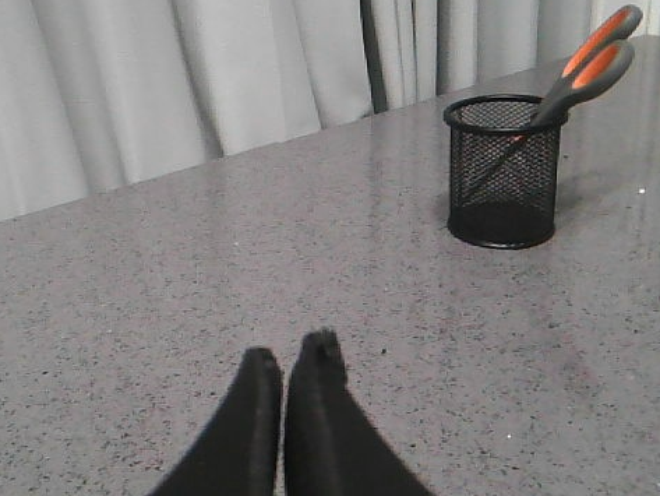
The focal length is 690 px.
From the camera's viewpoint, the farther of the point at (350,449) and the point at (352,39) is the point at (352,39).
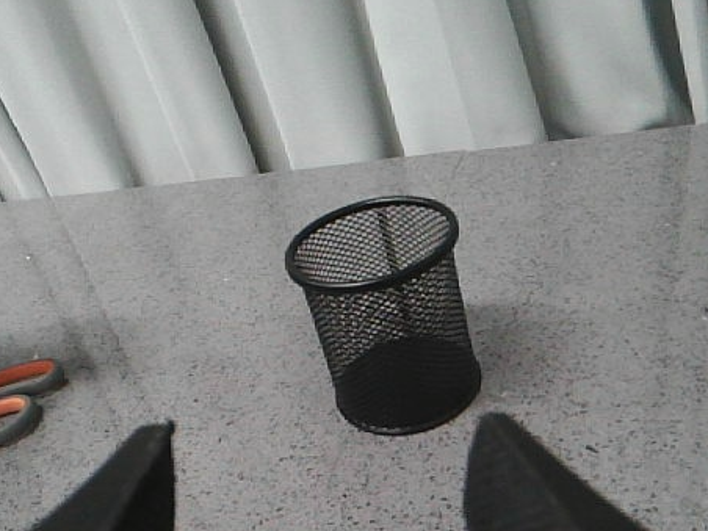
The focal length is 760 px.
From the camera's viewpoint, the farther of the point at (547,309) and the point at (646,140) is the point at (646,140).
